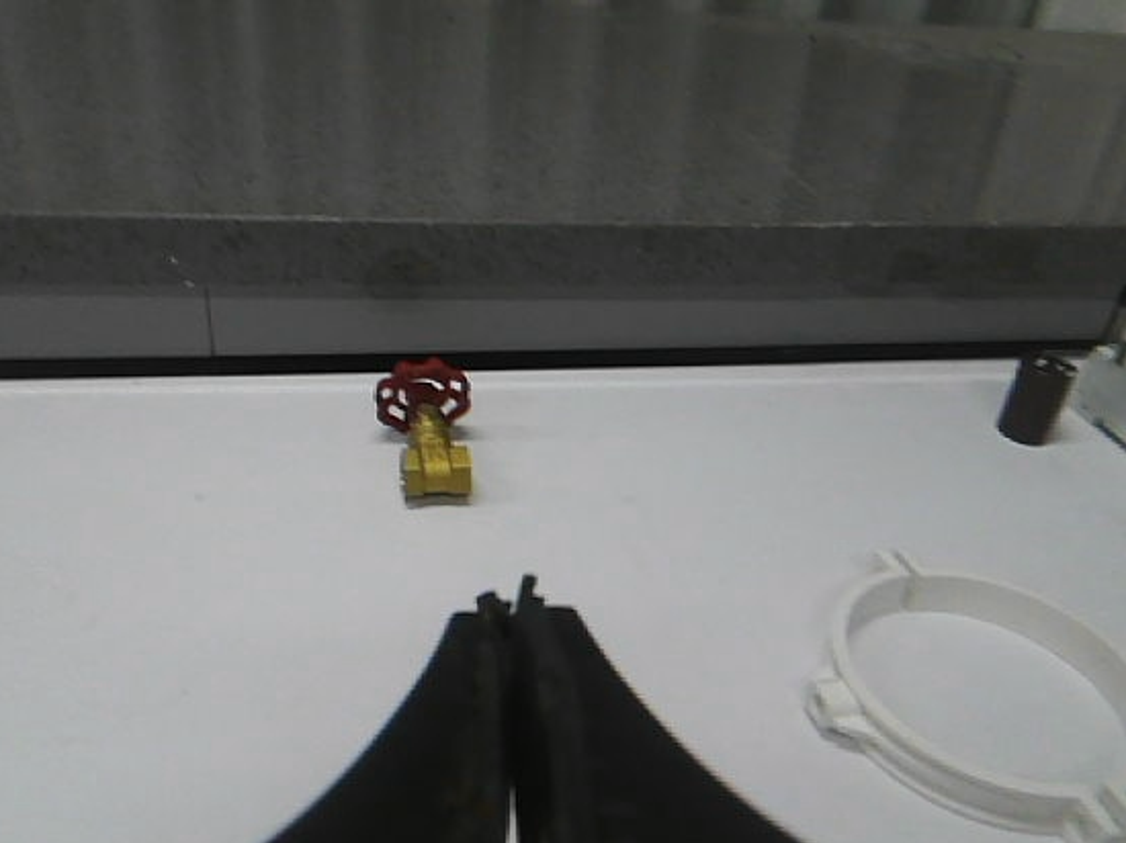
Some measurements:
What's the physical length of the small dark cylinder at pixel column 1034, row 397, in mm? 51 mm
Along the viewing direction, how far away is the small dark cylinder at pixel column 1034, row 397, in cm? 57.1 cm
